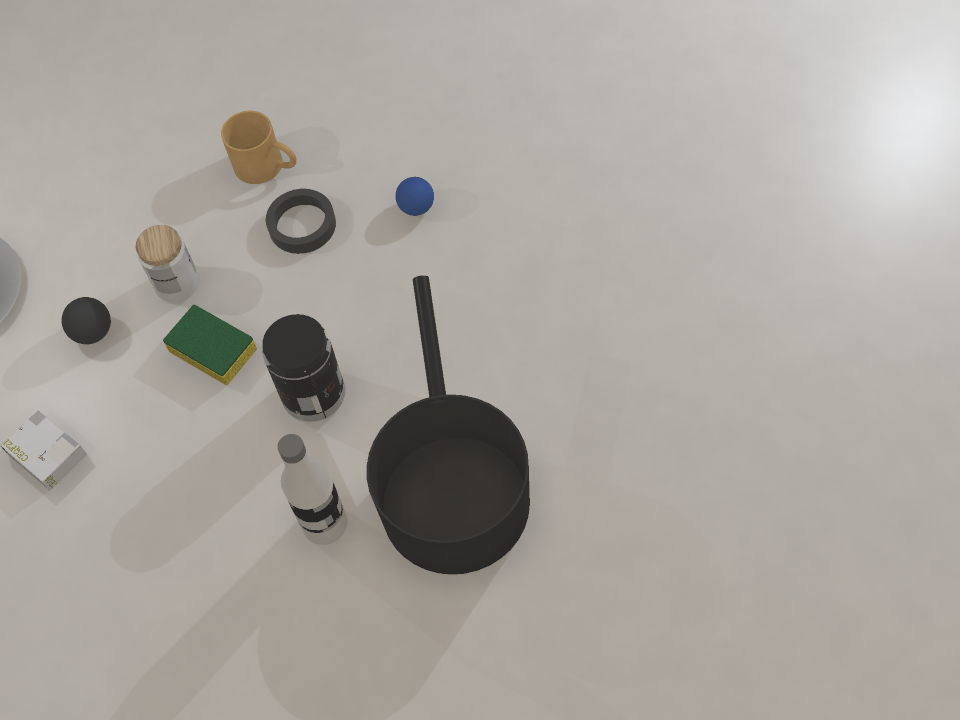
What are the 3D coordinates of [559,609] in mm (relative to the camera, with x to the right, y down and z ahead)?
(99, 309, 1656)

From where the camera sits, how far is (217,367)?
1825 mm

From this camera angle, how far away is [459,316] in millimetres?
1877

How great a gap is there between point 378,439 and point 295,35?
0.816m

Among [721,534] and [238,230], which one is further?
[238,230]

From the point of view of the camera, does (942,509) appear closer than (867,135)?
Yes

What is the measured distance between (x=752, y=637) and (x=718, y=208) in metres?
0.640

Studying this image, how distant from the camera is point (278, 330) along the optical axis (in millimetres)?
1712

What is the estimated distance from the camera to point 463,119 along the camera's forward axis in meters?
2.051

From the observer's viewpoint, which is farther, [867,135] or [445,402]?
[867,135]

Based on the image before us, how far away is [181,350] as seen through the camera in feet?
6.046

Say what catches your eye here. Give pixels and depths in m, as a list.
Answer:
- jar (303, 367): 1.686 m
- sponge (210, 344): 1.844 m

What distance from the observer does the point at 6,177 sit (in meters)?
2.058

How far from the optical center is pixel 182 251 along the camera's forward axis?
6.087 ft

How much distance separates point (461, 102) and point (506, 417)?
2.045 ft

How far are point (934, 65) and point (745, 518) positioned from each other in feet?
2.679

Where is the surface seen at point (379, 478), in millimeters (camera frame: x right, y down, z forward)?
(-129, 152, 1709)

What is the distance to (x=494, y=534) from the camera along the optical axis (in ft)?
5.290
